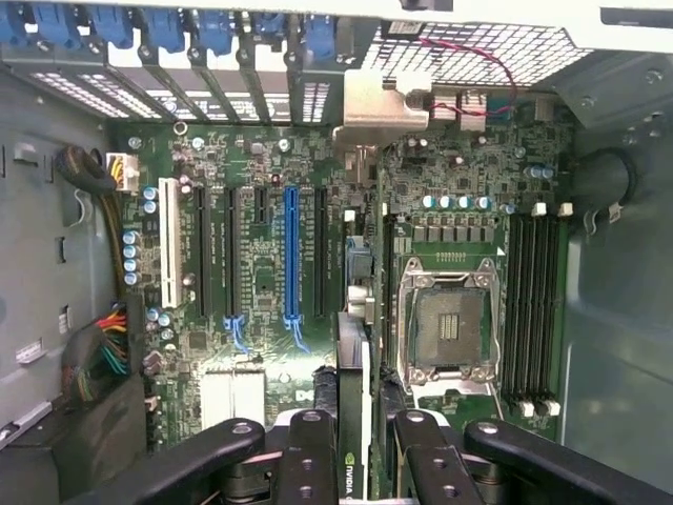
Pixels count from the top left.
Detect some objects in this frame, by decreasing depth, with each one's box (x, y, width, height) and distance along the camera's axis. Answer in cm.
1. black memory slot: [382, 216, 13, 144]; 29.6 cm
2. blue expansion slot: [284, 186, 26, 168]; 29.1 cm
3. green motherboard: [113, 115, 461, 332]; 28.8 cm
4. black memory slot: [313, 187, 16, 131]; 28.4 cm
5. black memory slot: [253, 187, 16, 37]; 28.1 cm
6. black memory slot: [223, 188, 18, 130]; 28.1 cm
7. black memory slot: [193, 187, 18, 131]; 27.7 cm
8. white expansion slot: [159, 178, 23, 130]; 26.9 cm
9. black cable bundle: [55, 145, 69, 152]; 21.7 cm
10. blue plastic clip: [254, 13, 31, 22]; 16.7 cm
11. blue plastic clip: [305, 15, 30, 46]; 16.3 cm
12. blue plastic clip: [198, 11, 34, 45]; 16.3 cm
13. blue plastic clip: [142, 8, 43, 46]; 15.9 cm
14. blue plastic clip: [86, 6, 48, 43]; 15.9 cm
15. blue plastic clip: [32, 3, 50, 46]; 15.6 cm

